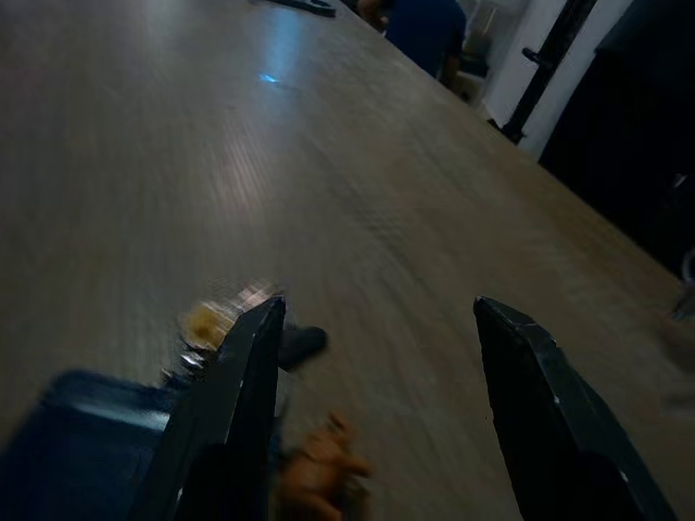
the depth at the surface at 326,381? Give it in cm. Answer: About 16 cm.
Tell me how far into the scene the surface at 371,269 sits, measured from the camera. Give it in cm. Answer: About 23 cm.
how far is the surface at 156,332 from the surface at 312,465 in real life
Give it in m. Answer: About 0.08 m.
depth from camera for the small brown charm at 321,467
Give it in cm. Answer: About 12 cm.
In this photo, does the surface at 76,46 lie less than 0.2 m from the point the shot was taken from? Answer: Nope.
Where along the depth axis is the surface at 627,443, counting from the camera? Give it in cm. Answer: About 6 cm.
